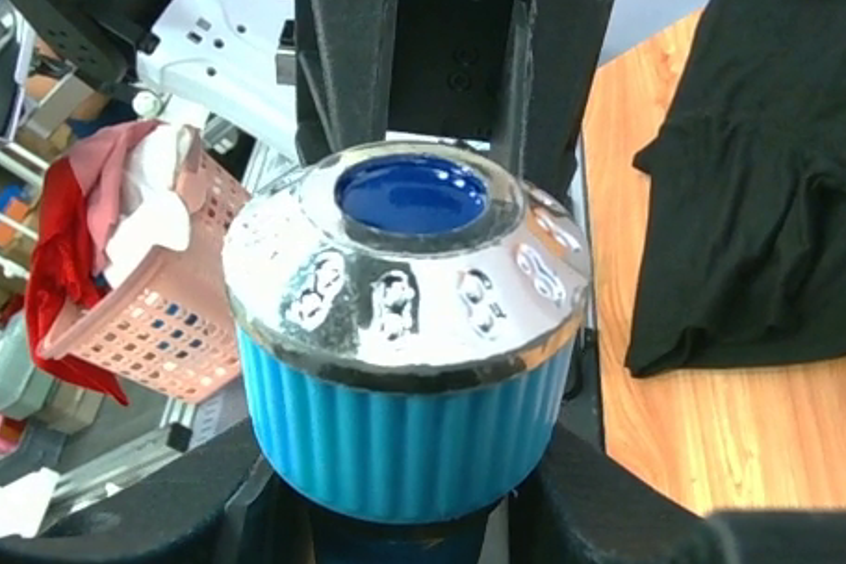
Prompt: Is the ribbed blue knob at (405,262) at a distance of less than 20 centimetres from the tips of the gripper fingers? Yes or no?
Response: yes

